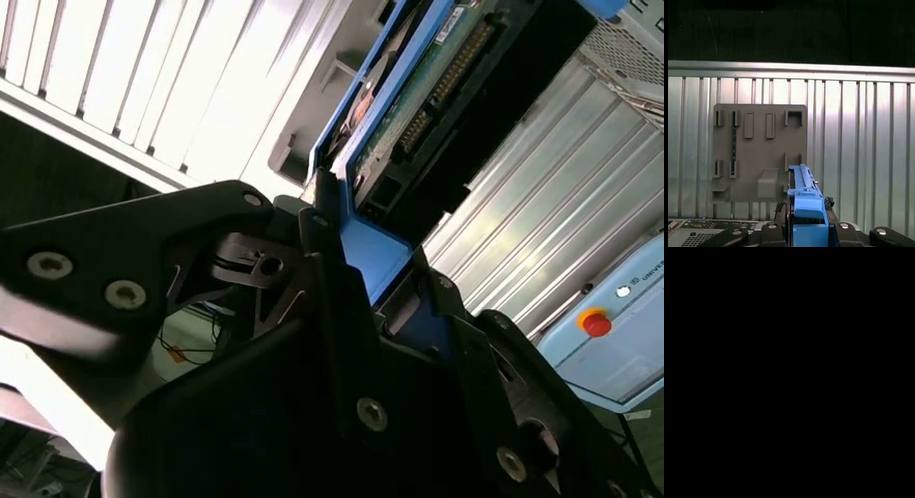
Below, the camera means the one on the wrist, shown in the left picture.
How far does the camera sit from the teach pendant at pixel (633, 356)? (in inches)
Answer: It's roughly 22.1 in from the lens.
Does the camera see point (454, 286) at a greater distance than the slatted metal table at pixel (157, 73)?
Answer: No.
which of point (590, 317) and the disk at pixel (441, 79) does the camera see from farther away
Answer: Point (590, 317), it's more distant.
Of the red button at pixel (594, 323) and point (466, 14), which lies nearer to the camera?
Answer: Closer: point (466, 14)
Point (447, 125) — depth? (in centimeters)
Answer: Roughly 11.7 cm.
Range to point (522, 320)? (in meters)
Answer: Point (522, 320) sits about 0.570 m away.
